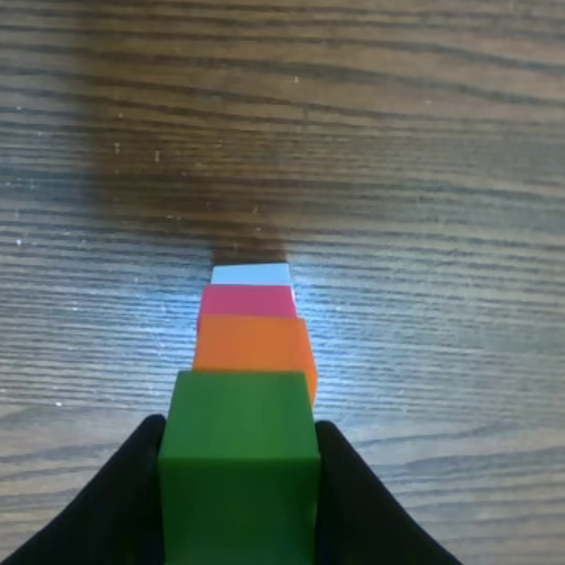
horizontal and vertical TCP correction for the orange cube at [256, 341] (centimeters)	0.3 to the right; 1.1 up
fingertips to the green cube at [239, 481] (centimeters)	2.2
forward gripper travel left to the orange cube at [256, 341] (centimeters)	2.0
